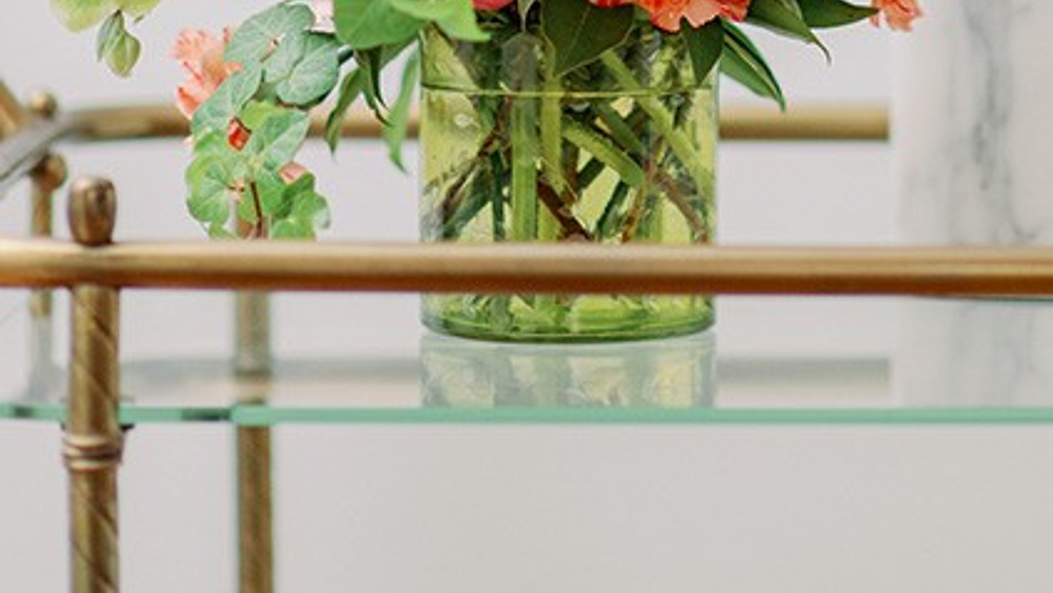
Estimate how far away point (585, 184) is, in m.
1.484
